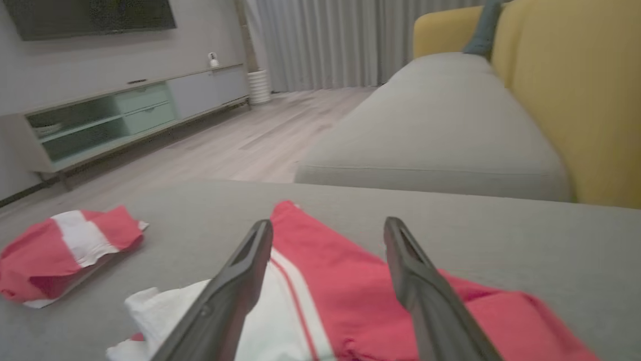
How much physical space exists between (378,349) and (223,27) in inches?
150.90

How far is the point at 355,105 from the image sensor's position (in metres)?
2.733

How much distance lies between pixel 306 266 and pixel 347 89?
3680 mm

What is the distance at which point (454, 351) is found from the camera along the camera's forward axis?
5.7 centimetres

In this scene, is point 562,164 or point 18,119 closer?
point 562,164

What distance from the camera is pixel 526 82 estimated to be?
3.211ft

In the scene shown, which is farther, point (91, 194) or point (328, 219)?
point (91, 194)

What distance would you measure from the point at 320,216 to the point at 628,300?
0.289 meters

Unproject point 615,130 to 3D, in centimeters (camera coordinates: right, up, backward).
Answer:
(44.4, 7.6, -40.0)

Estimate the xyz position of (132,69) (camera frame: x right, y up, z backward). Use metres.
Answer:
(-1.580, 0.932, -2.401)

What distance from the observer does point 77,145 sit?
1.882 m

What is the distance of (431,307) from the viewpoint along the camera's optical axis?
0.224ft

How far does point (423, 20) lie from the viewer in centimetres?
250.0

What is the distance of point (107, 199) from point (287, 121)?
4.907 ft

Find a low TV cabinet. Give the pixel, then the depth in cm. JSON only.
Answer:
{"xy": [115, 115], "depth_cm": 201.2}

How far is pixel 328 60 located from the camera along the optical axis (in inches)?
149.10

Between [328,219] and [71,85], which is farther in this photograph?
[71,85]

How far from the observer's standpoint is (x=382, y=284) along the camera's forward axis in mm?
192
